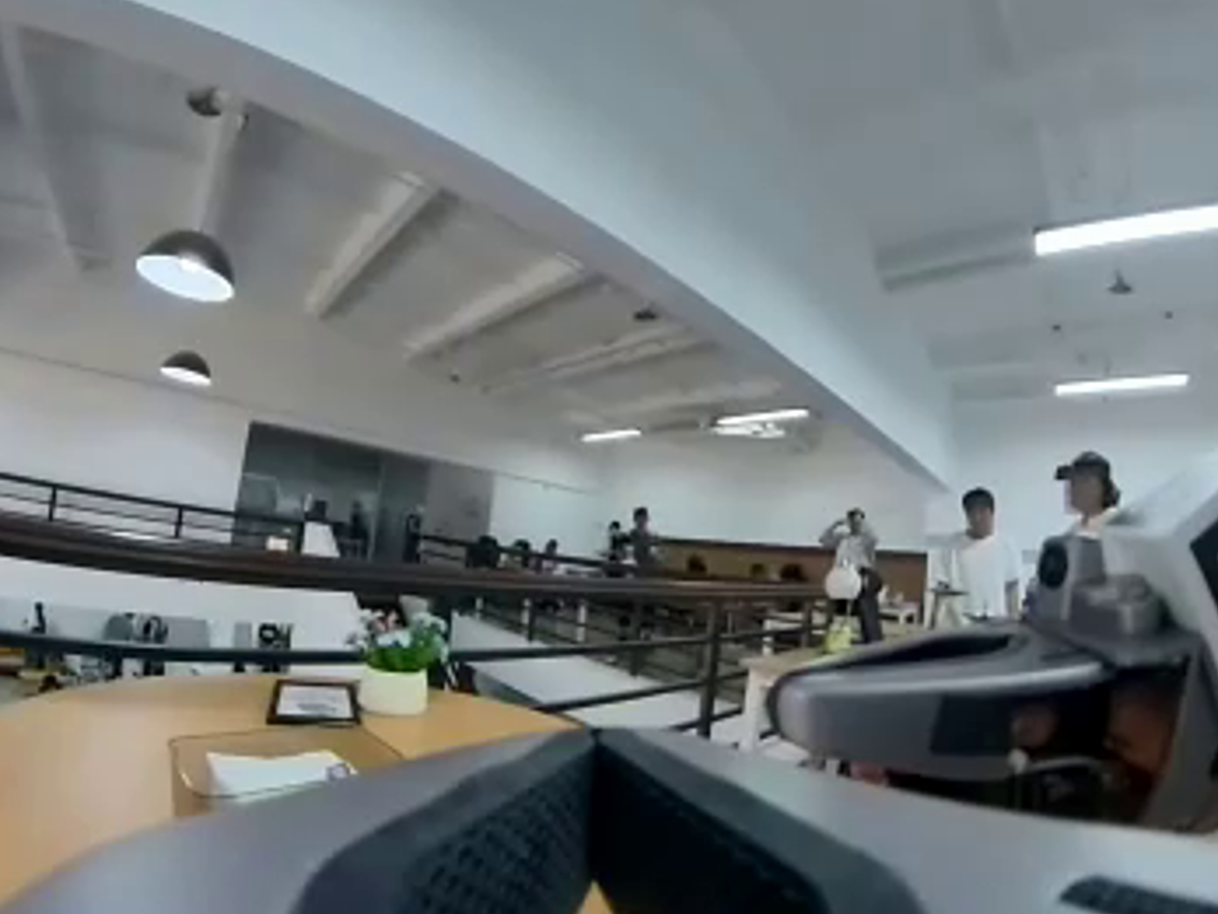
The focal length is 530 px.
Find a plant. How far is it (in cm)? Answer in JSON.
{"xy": [393, 646], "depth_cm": 84.7}
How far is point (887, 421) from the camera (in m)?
3.47
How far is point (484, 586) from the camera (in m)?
1.36
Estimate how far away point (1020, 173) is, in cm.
249.2
